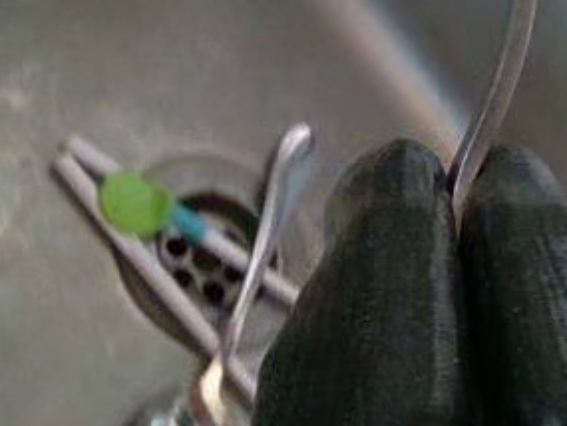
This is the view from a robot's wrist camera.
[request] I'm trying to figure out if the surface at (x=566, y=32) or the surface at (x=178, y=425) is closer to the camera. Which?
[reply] It's the surface at (x=178, y=425).
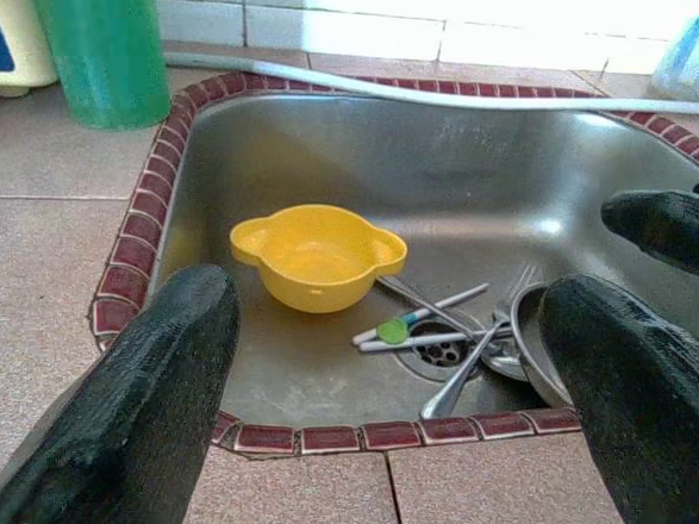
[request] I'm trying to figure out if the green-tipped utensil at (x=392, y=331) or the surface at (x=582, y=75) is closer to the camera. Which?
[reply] It's the green-tipped utensil at (x=392, y=331).
